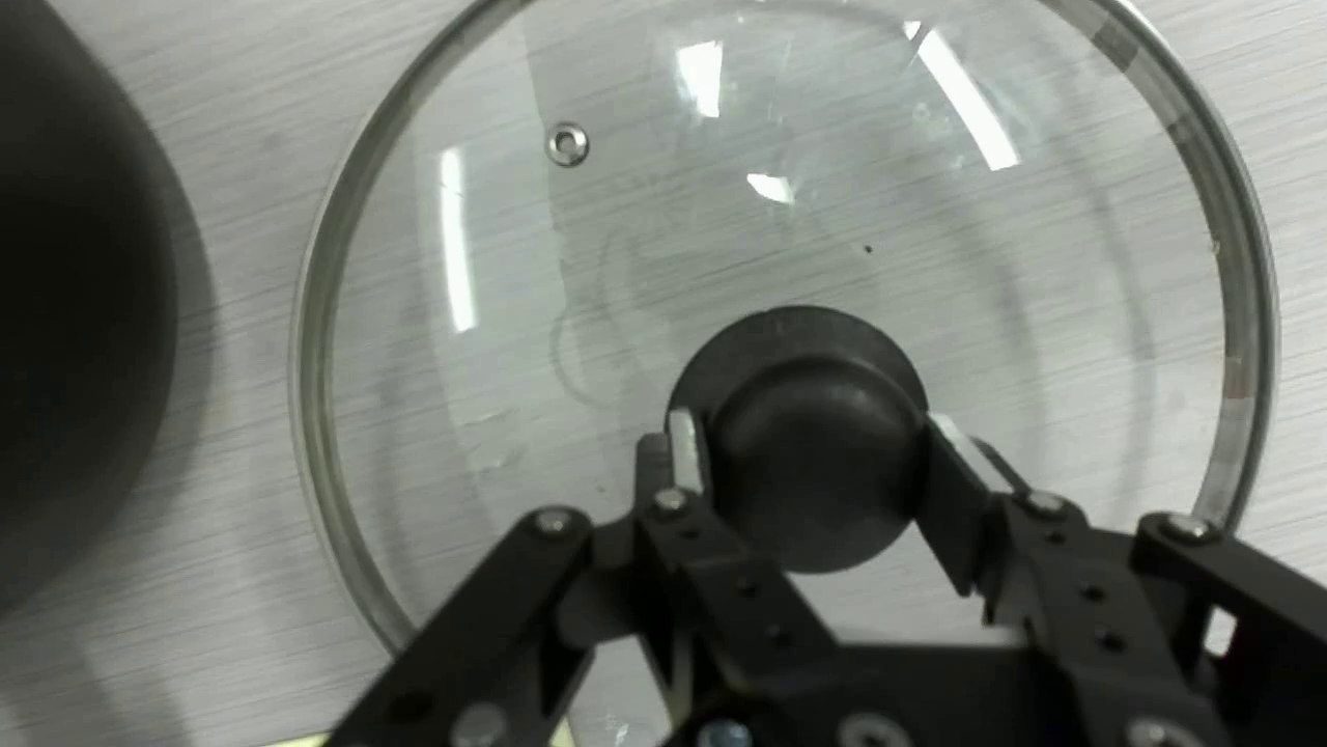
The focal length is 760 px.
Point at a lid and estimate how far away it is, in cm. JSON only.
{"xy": [643, 169], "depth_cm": 23.8}
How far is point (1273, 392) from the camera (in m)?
0.188
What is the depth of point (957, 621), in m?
0.268
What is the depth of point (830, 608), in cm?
26.9
